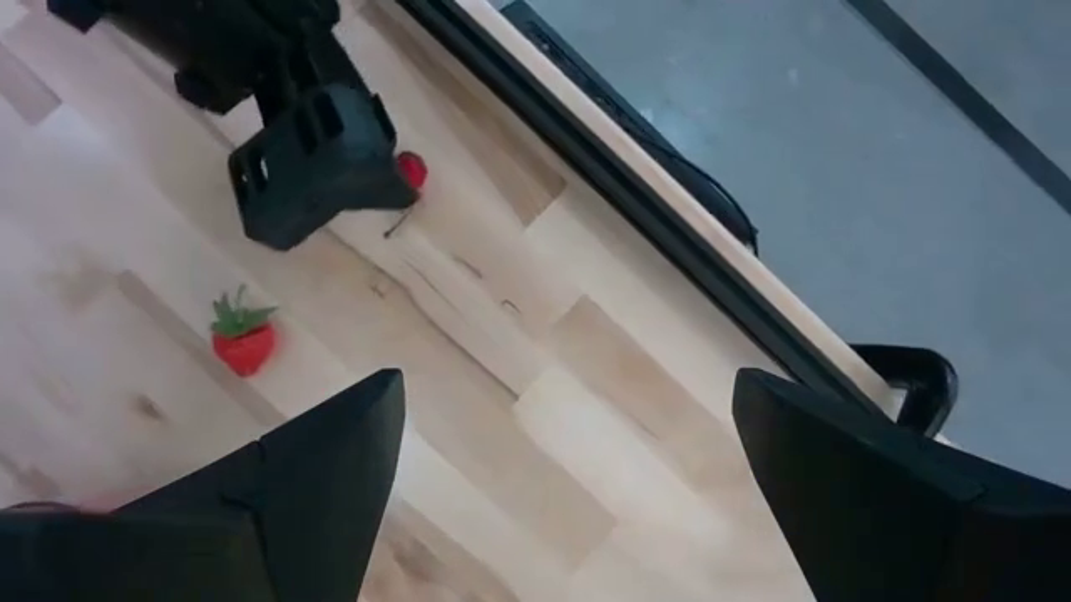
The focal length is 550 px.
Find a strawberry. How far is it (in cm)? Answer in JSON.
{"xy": [243, 331], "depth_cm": 29.5}
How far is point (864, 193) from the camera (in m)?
1.312
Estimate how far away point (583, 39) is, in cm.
126.8
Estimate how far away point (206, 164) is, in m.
0.326
